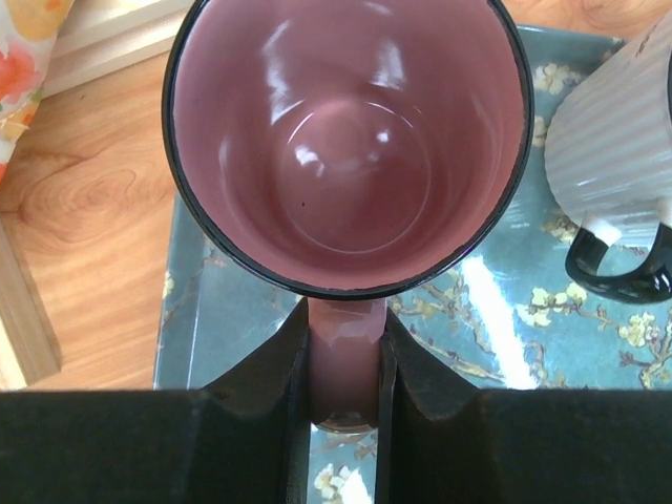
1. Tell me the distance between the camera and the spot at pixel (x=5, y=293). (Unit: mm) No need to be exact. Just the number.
220
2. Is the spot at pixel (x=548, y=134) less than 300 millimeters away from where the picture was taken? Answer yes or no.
Yes
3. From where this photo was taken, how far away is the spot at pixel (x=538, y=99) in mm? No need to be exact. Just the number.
216
